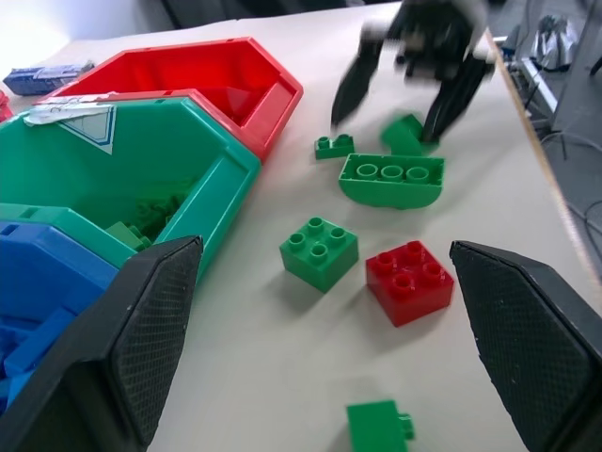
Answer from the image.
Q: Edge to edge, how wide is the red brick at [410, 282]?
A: About 3.6cm, judging by the image.
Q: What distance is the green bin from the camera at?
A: The depth is 23.4cm.
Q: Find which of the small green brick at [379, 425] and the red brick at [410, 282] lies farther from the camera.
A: The red brick is more distant.
